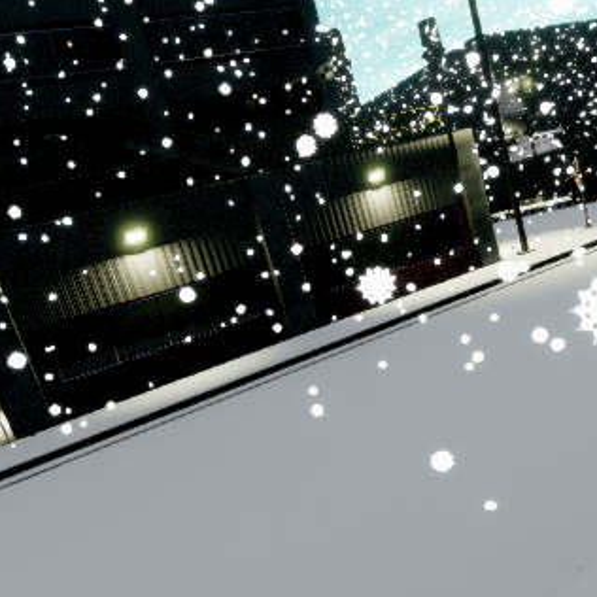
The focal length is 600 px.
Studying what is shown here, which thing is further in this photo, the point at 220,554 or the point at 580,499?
the point at 220,554

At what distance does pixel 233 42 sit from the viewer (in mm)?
27400

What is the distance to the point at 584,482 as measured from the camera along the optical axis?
5.64 meters

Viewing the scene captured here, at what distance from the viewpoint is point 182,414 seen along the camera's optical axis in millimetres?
13830

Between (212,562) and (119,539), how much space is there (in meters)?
2.03

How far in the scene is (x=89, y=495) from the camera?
33.4 feet

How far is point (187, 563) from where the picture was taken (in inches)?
261

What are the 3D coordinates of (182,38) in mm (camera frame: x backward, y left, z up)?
(-26534, 4580, 10415)

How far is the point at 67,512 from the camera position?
9.67 m

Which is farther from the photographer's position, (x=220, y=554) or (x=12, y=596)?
(x=12, y=596)

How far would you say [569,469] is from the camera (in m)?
5.99

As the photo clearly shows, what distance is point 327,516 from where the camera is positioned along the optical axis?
669 centimetres

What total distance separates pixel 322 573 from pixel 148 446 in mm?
7320

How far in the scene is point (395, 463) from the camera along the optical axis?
297 inches

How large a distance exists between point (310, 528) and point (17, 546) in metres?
4.87

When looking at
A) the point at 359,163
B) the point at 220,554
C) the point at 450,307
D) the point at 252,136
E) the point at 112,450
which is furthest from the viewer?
the point at 252,136

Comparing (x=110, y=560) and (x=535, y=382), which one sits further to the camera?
(x=535, y=382)

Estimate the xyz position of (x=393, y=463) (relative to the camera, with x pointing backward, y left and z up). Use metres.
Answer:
(-7.57, -1.24, -2.16)

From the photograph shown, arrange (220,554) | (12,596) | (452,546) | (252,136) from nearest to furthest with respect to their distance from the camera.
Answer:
(452,546), (220,554), (12,596), (252,136)

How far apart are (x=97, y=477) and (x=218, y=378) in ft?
16.0

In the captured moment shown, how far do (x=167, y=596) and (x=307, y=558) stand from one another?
58.9 inches

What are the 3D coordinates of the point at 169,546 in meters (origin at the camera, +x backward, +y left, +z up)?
(-7.23, 1.55, -3.02)

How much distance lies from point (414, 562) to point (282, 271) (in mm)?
14057
